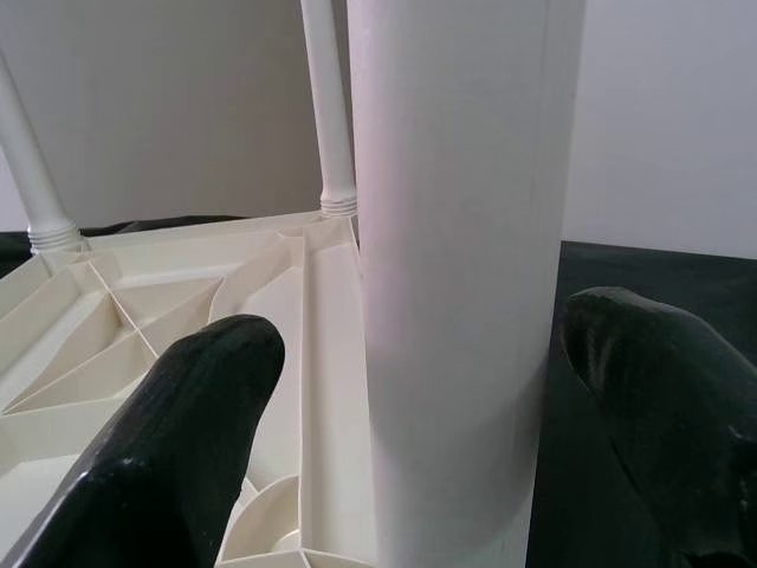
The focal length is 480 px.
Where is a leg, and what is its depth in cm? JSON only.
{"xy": [461, 271], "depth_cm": 7.9}
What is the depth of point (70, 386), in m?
0.27
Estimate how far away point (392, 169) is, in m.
0.08
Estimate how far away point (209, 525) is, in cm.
6.9
